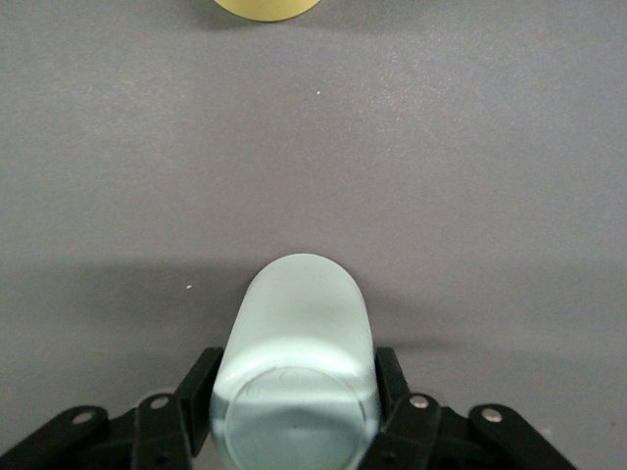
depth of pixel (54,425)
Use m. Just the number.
0.102
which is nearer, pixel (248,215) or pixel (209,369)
pixel (209,369)
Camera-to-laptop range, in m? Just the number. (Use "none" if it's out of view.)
none
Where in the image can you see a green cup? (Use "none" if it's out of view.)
(299,324)
